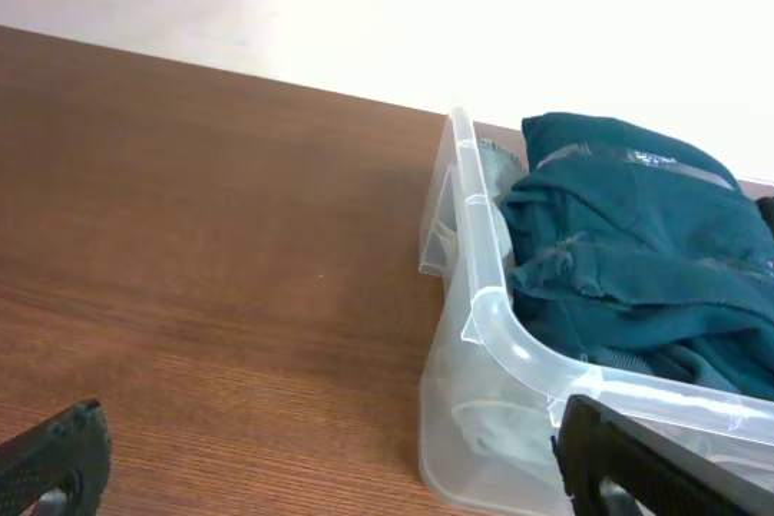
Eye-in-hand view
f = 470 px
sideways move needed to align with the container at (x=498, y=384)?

0.053 metres to the right

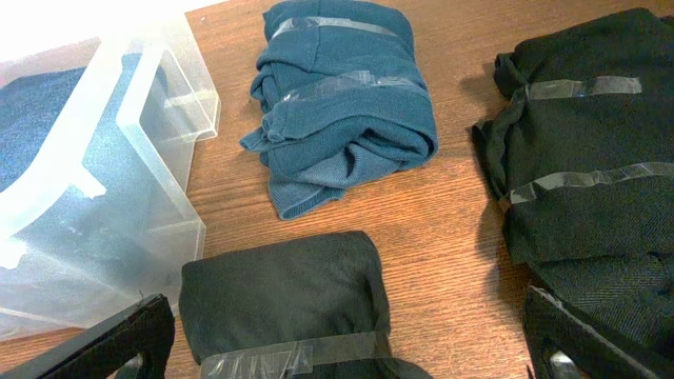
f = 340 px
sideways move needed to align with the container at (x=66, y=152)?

0.103 metres to the left

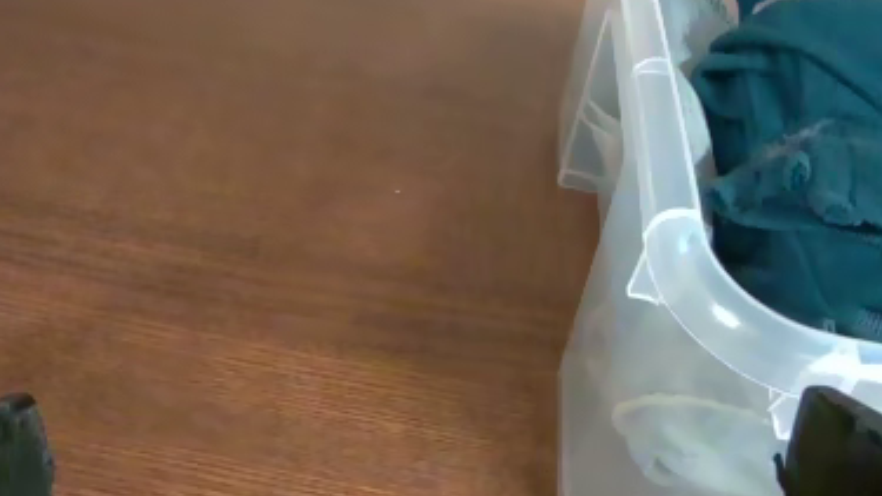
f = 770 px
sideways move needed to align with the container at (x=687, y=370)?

0.053 metres to the right

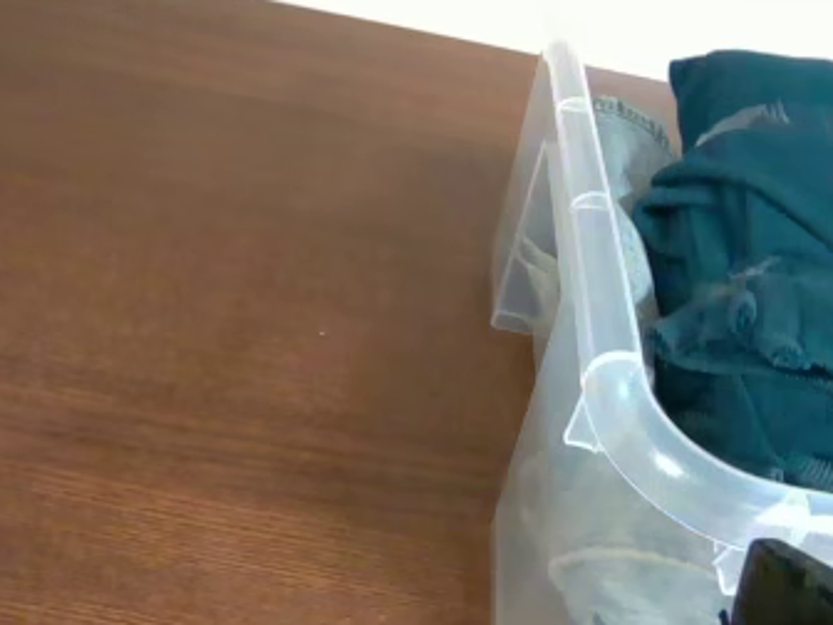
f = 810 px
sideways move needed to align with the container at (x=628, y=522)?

0.053 metres to the right

